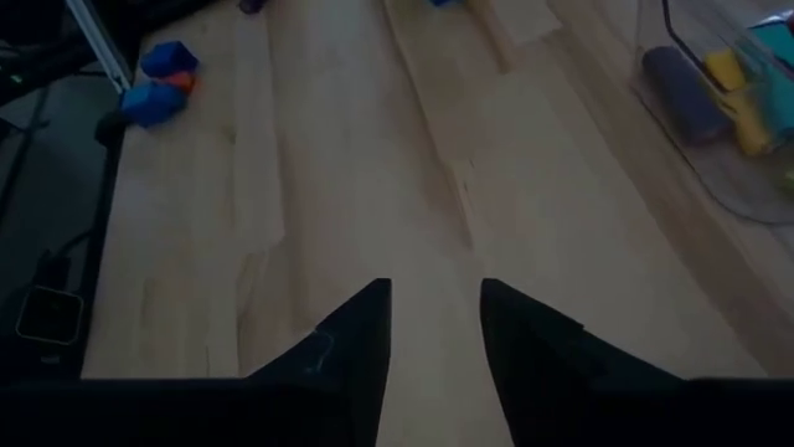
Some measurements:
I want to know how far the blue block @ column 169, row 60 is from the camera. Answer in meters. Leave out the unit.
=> 0.458
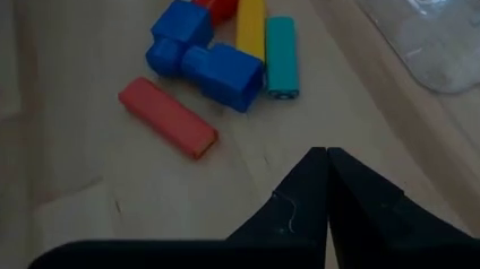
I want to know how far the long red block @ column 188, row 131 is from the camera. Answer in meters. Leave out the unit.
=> 0.253
